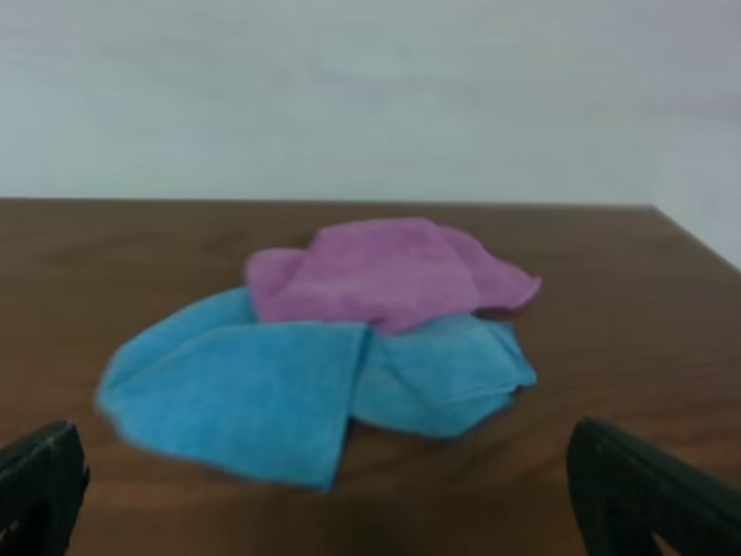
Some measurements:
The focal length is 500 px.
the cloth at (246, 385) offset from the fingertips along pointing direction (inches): 7.3
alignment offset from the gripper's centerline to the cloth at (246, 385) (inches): left by 1.8 / down by 4.8
